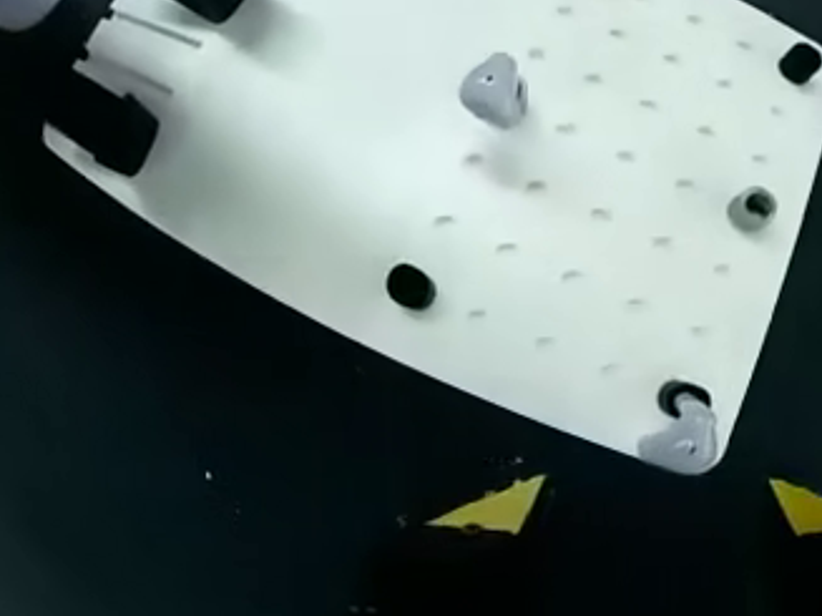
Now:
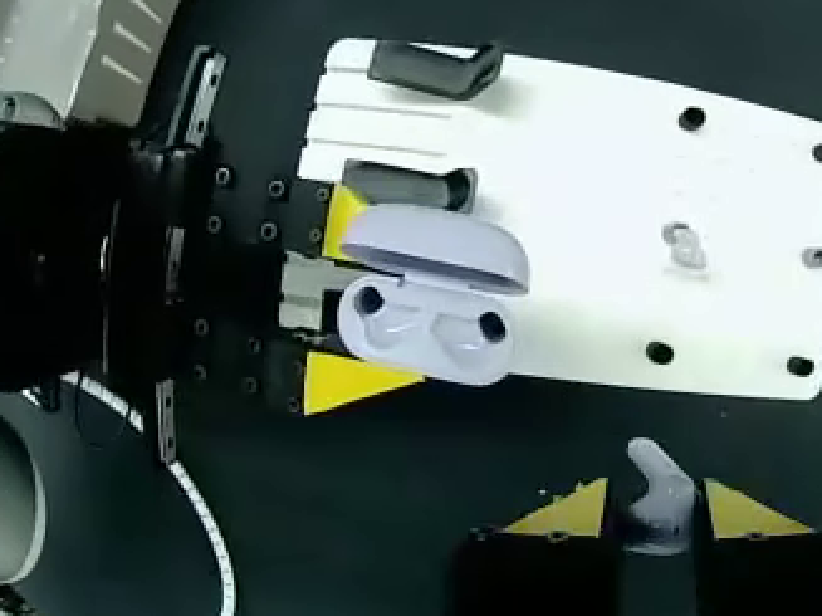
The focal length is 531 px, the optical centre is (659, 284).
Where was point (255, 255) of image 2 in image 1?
moved
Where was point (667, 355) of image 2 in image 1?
[423, 297]
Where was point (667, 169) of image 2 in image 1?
[532, 18]
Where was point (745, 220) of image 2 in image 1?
[638, 117]
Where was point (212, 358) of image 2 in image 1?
moved
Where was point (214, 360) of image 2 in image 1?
moved
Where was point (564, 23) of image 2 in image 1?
out of view
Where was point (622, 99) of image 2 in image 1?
out of view
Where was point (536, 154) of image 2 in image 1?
out of view
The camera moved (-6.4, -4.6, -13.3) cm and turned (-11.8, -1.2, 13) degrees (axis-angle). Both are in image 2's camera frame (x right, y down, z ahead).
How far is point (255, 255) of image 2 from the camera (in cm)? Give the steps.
In image 1: it moved, so can't triangulate
Depth ≈ 11.9 cm
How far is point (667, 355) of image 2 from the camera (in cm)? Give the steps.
In image 1: (423, 297)
Lens distortion: too large to triangulate
Depth ≈ 26.3 cm
